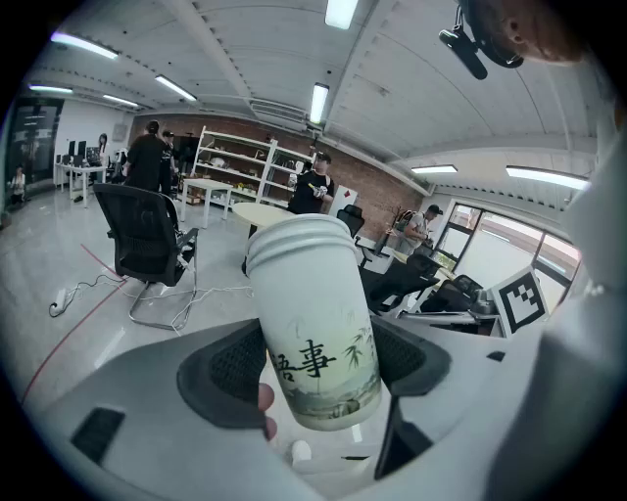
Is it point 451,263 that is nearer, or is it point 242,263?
point 242,263

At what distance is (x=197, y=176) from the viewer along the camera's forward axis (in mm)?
2995

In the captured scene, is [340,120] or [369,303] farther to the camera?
[340,120]

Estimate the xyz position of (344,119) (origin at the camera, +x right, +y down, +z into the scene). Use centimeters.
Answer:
(62.7, -280.7, 256.8)

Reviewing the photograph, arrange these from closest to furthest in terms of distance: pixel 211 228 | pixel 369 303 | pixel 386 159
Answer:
pixel 369 303 < pixel 211 228 < pixel 386 159

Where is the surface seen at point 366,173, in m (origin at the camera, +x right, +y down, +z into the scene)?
(1.520, -2.236, 3.964)

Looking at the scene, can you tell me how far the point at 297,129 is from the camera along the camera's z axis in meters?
3.19

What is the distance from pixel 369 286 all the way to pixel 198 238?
2426 mm

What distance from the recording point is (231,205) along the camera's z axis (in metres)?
3.38

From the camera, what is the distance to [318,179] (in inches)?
75.03

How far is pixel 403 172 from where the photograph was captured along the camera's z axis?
3.90 meters

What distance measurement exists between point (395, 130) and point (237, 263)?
12.191 ft

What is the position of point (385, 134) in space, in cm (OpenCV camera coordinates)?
(153.3, -251.7, 258.0)

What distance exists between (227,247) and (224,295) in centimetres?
99.2

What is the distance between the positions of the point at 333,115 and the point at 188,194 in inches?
153.33

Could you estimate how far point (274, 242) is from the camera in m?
0.07

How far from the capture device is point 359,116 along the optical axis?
7.560 ft

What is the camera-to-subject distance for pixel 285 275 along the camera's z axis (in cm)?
6.2

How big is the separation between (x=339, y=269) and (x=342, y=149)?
4.36 m

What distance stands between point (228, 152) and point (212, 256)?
9.318 feet

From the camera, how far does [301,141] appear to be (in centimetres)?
341.0

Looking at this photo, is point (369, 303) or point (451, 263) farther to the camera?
point (451, 263)

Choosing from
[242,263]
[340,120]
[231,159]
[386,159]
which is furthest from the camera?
[386,159]
